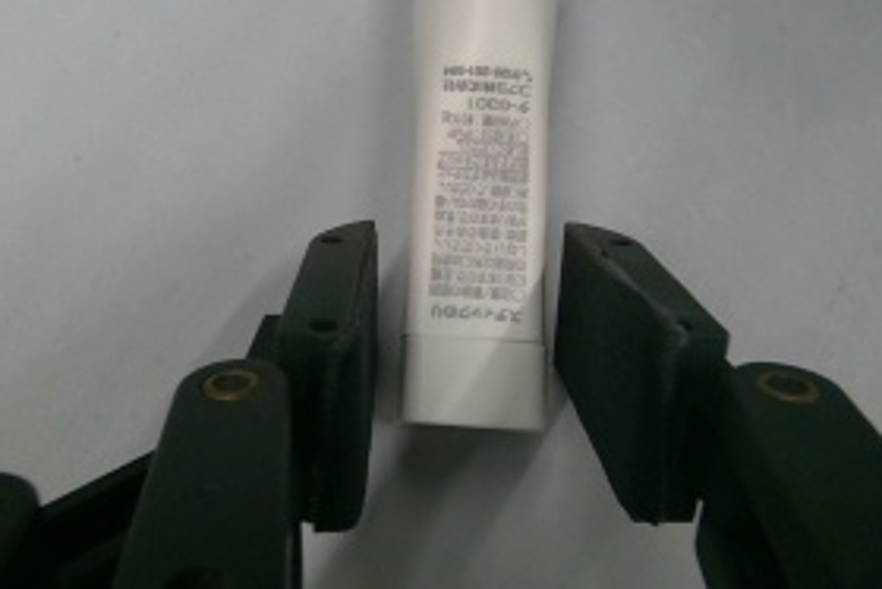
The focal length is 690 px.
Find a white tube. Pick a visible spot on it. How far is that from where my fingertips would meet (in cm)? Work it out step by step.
Where the fingertips would meet: at (483, 286), depth ≈ 11.2 cm
White tube: at (483, 4), depth ≈ 10.3 cm
Forward = object depth − fingertip depth = 10.3 − 11.2 = -0.9 cm
Right of the fingertips ≈ -0.1 cm
Down from the fingertips ≈ -4.3 cm
Straight-line distance = √(forward² + right² + down²) = √((-0.9)² + (-0.1)² + (-4.3)²) = 4.4 cm
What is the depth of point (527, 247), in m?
0.09
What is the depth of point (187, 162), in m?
0.12
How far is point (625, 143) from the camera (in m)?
0.12
